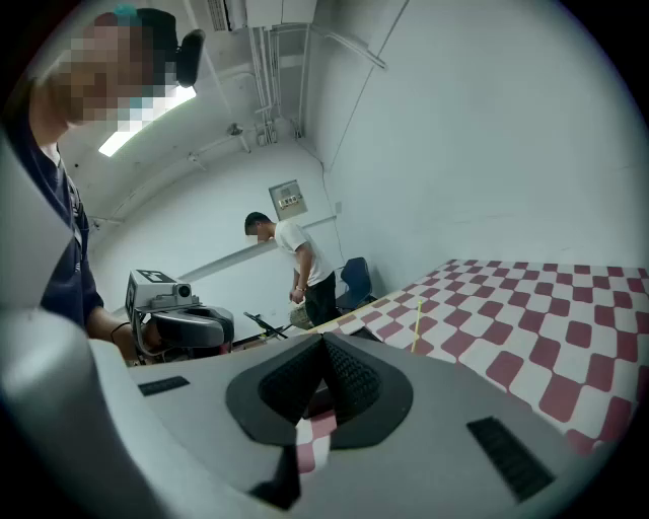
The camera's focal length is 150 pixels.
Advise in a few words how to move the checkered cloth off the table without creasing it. Lift it evenly by its corners.
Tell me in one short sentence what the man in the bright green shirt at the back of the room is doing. The man at the back is wearing a white shirt, not a green one, and he is standing looking down.
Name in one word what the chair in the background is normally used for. Sitting
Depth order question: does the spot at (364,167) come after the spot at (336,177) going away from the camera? no
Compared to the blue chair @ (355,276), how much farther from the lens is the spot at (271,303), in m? 0.58 m
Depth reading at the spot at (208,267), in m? 2.18 m
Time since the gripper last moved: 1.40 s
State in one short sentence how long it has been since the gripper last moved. It has been 1.40 s since the gripper last moved.
